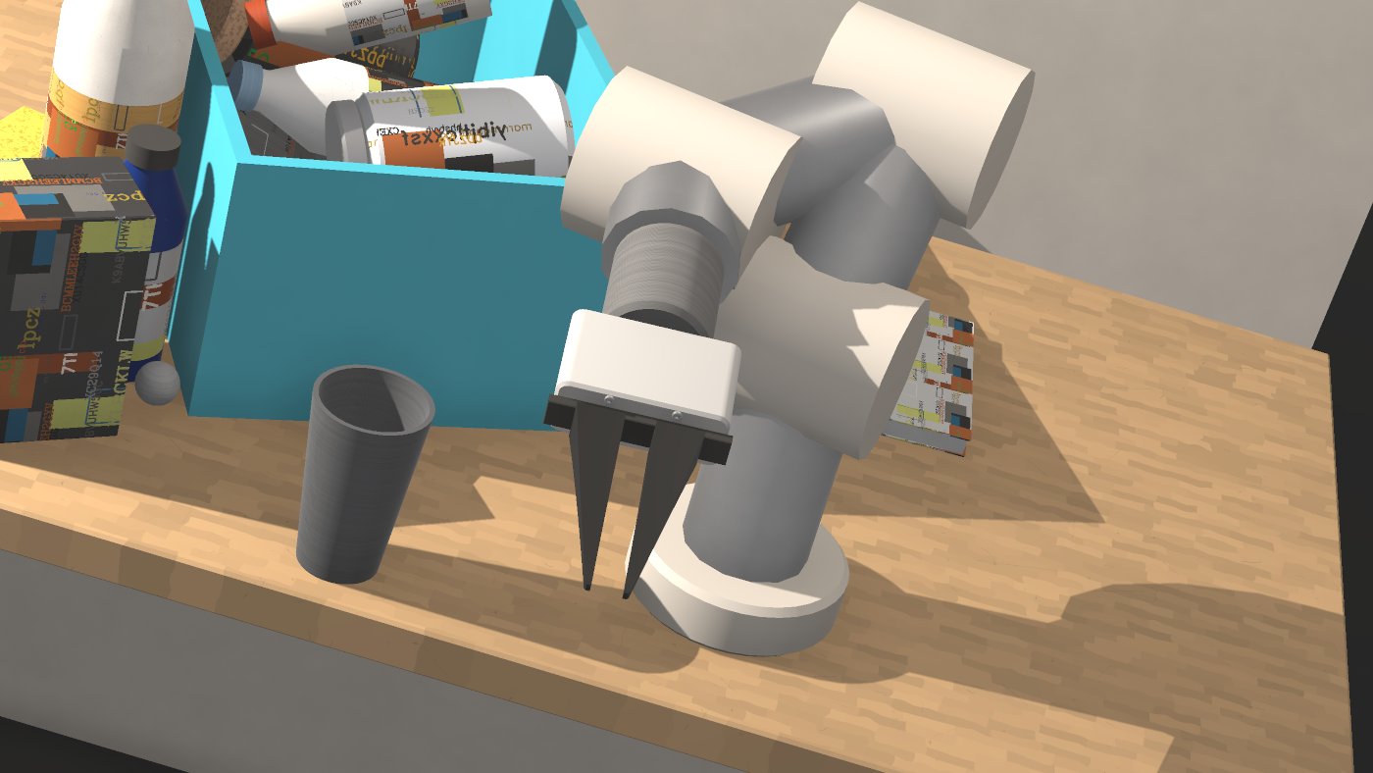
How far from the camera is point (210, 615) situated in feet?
8.503

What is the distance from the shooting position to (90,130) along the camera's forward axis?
1.750 meters

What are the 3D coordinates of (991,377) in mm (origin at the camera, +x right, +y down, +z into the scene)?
(203, -6, 2034)

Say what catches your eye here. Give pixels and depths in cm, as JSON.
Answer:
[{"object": "ball", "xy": [157, 383], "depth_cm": 175.0}]

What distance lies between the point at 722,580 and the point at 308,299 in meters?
0.286

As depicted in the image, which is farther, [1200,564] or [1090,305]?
[1090,305]

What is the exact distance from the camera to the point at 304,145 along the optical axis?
1.896 metres

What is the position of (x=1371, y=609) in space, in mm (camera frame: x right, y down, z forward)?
(757, 247, 3386)

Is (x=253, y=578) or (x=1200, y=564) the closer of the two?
(x=253, y=578)

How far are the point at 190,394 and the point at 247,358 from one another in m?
0.040

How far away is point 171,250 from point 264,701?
95.4cm

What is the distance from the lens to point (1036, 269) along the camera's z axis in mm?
2178

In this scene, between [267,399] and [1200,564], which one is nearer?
[267,399]

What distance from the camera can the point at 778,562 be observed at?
1.701 meters

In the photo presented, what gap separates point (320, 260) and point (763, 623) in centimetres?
32.4

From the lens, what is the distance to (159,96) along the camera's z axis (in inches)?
68.90

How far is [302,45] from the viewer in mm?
1903

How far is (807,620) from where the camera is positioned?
170.1cm
